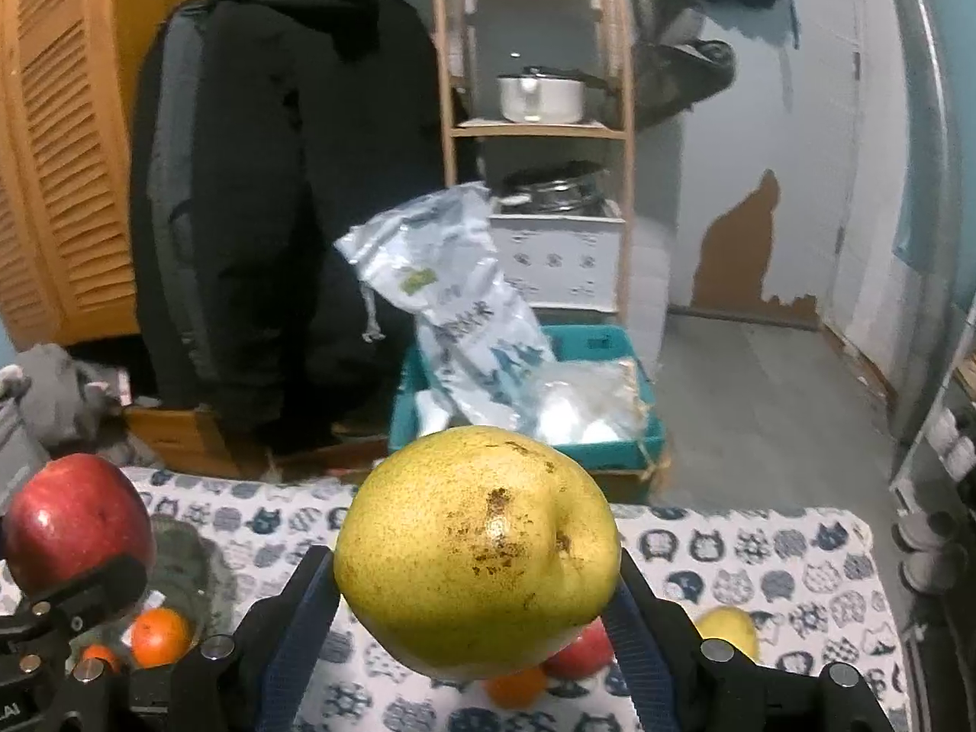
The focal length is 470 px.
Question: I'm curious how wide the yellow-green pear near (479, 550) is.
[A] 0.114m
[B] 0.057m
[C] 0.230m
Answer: B

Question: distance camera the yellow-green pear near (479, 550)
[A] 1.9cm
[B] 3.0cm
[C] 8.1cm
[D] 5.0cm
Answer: C

